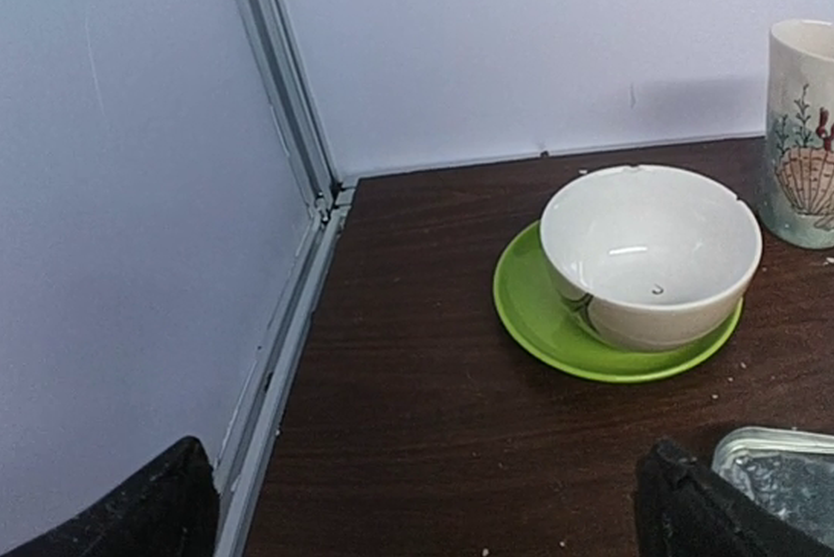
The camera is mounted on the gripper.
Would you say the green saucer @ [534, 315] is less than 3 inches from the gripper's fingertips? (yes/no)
No.
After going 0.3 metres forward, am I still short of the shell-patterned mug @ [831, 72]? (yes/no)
No.
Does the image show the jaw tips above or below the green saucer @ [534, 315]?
Below.
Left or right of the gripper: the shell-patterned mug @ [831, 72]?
Right.
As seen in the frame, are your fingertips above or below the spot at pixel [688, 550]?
Above.
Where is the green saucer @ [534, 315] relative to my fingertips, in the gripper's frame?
Right by 2.5 inches, down by 3.4 inches and forward by 6.8 inches.
